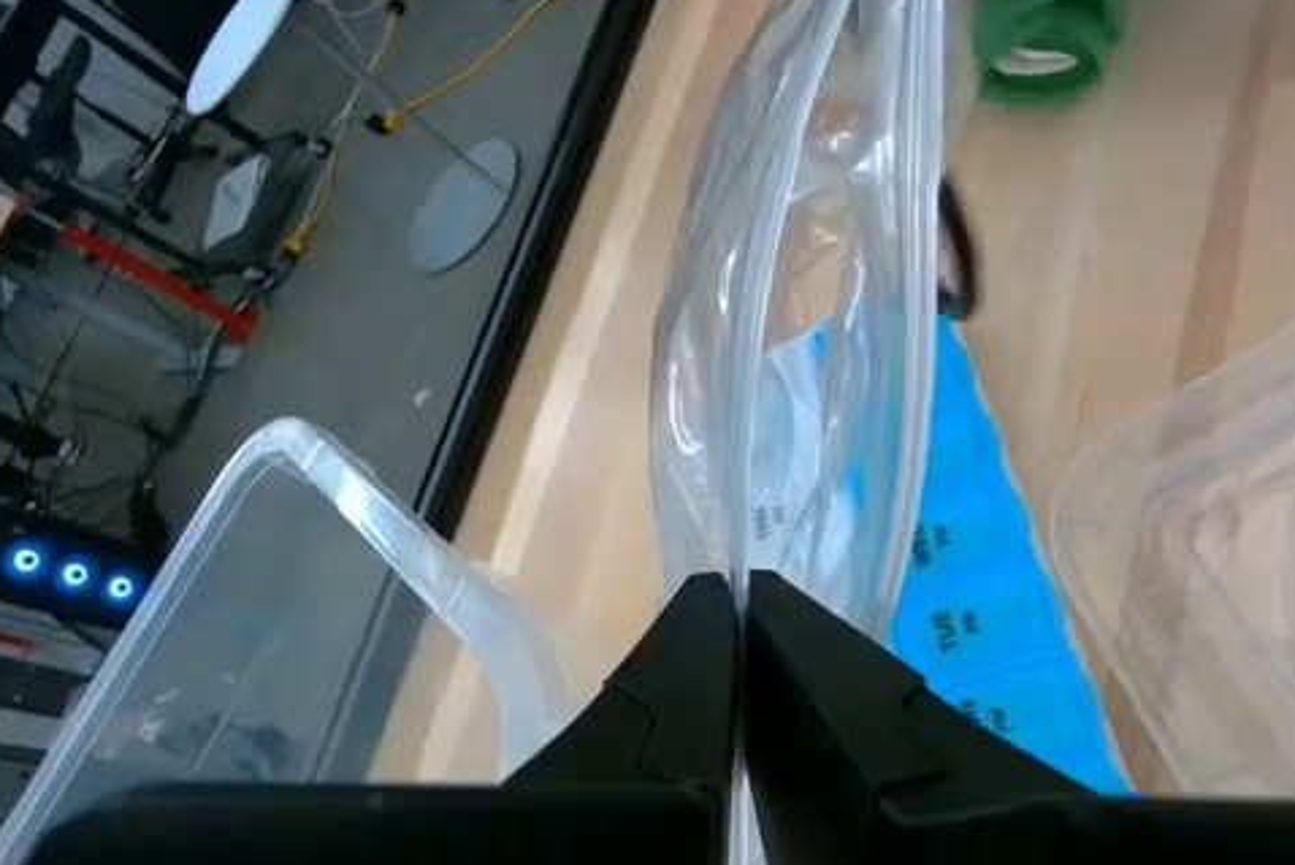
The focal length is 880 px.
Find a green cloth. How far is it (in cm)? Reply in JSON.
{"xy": [1049, 9], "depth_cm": 30.6}
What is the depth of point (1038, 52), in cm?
31.3
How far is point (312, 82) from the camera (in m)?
3.77
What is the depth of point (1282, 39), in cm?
28.1
